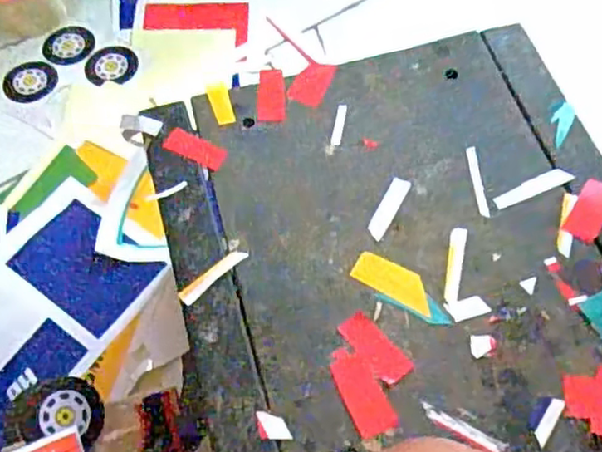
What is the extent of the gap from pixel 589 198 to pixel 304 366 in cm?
19.5

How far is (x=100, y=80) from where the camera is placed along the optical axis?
0.688m

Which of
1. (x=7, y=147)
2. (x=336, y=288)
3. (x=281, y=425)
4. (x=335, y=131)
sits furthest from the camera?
(x=7, y=147)

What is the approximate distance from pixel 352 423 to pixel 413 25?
512 mm

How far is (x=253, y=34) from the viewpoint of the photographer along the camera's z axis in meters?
0.714

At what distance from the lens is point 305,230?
390 mm

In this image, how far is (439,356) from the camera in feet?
1.160

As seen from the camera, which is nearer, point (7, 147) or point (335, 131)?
point (335, 131)

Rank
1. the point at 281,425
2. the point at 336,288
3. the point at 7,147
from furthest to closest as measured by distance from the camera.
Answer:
the point at 7,147 > the point at 336,288 > the point at 281,425

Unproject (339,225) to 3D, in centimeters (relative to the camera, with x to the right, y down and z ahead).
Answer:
(2.2, 0.0, 39.1)

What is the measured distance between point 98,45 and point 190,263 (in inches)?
16.75

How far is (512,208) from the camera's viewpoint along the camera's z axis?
0.393 metres

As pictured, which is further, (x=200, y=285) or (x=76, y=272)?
(x=76, y=272)

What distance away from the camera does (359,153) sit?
1.359ft

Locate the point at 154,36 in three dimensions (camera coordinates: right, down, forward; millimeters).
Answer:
(-159, -204, 713)

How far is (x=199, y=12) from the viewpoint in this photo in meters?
0.730

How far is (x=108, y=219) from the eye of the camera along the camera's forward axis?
598 mm

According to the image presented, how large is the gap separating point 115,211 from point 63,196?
0.060 metres

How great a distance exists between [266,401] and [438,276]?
118 millimetres

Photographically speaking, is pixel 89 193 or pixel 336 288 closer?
pixel 336 288

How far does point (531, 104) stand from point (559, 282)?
12.1 centimetres

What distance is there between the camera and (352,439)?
1.099 ft

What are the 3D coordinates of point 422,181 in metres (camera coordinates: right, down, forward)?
(0.073, -0.027, 0.404)
